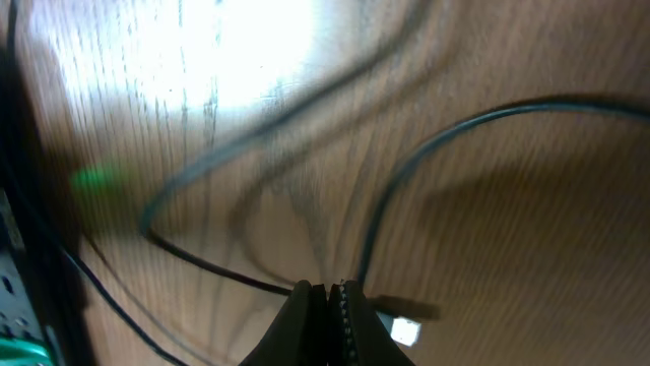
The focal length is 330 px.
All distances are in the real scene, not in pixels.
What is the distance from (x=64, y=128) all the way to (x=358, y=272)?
19.5 cm

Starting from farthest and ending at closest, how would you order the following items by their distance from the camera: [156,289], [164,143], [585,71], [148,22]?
[156,289] → [164,143] → [148,22] → [585,71]

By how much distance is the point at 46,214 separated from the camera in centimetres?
23.0

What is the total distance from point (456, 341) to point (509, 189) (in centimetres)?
10.0

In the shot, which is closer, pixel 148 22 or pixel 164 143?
pixel 148 22

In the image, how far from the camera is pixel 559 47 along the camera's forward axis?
0.124 meters

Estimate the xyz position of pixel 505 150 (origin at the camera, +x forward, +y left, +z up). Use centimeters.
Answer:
(14.4, -7.8, 1.4)

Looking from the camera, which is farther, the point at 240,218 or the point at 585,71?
the point at 240,218

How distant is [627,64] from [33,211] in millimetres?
337

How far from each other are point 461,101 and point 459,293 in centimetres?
10.4

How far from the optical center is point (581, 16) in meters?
0.119

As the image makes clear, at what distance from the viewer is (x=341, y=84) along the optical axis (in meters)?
0.148

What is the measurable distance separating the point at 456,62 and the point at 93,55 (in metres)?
0.180

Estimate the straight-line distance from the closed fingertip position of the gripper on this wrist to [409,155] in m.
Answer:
0.085

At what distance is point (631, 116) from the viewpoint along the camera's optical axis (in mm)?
128

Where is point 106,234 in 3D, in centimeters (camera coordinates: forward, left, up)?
(22.6, 15.3, -3.5)

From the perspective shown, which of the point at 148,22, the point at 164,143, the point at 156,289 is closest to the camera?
the point at 148,22

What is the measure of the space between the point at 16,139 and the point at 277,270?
0.610 ft

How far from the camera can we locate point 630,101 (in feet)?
0.413

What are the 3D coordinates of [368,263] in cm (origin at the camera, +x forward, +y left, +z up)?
(18.5, -2.3, -4.5)

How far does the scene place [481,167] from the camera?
0.149 meters

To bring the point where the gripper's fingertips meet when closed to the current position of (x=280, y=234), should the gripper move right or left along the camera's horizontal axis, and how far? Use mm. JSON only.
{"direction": "left", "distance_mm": 26}

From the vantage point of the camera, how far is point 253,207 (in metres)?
0.187

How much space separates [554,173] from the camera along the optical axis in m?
0.143

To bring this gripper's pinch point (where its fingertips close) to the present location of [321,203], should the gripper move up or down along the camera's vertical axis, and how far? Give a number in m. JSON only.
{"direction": "up", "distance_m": 0.023}

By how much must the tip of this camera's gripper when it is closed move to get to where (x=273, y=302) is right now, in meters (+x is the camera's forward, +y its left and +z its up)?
(0.120, 0.034, -0.044)
